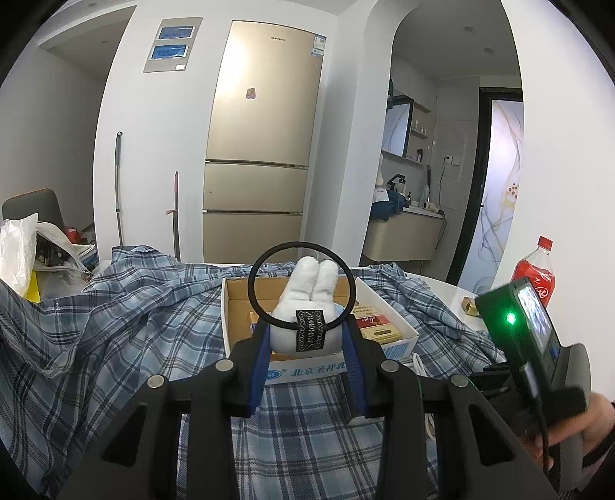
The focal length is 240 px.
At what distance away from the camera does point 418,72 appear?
63.47 inches

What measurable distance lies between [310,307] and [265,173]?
3.641ft

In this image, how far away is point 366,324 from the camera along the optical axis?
0.32 m

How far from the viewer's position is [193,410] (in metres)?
0.05

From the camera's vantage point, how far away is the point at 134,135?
1.12 metres

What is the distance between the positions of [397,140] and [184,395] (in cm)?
236.6

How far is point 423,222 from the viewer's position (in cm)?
166.2

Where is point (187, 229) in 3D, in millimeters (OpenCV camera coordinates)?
(-854, -214, 1518)

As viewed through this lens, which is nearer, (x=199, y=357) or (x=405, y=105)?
(x=199, y=357)

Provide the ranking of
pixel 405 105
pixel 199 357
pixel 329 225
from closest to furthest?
pixel 199 357, pixel 329 225, pixel 405 105

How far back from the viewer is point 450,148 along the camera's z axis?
5.864 ft

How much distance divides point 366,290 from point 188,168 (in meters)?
1.48

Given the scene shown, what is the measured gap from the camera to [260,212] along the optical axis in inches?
46.39

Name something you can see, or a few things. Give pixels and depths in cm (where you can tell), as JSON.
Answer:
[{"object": "cardboard box", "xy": [318, 370], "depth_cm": 23.7}, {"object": "cola bottle", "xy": [536, 274]}, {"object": "small white plush rabbit", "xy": [307, 303], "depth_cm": 11.8}]

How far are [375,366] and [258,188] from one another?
3.774ft

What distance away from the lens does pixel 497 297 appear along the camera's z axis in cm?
11.1

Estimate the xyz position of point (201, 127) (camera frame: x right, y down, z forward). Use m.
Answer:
(-0.706, -0.879, 1.288)

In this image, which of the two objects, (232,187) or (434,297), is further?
(232,187)
